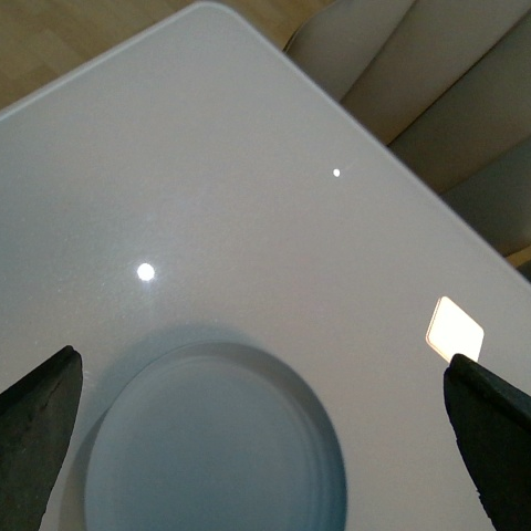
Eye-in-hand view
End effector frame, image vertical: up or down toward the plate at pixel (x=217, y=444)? down
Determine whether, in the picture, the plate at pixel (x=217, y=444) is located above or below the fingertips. below
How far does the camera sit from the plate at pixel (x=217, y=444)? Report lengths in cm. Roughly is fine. 33 cm
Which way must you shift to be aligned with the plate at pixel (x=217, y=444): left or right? left
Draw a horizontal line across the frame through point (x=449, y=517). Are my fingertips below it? no
